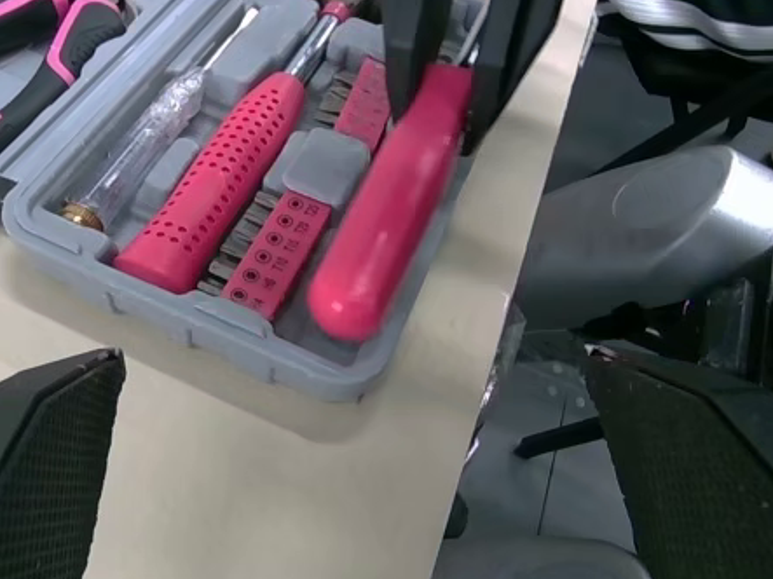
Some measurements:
- the dotted pink handle at (177, 243)_width: 2.1 cm
- the dotted pink handle at (177, 243) z distance from camera: 19.8 cm
